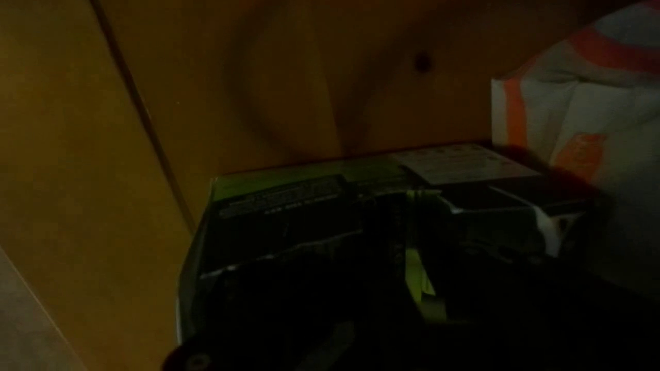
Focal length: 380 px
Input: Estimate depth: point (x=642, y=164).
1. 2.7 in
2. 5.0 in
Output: 2
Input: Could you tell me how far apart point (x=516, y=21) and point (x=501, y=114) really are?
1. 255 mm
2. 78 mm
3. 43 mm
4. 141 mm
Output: 3
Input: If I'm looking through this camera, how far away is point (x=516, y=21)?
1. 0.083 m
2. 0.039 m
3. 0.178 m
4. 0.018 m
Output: 3
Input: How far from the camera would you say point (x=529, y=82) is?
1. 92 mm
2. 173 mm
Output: 2
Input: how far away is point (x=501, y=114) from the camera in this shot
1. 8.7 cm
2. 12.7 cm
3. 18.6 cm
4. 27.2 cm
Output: 3
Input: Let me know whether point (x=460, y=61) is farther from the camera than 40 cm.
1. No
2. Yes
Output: 1
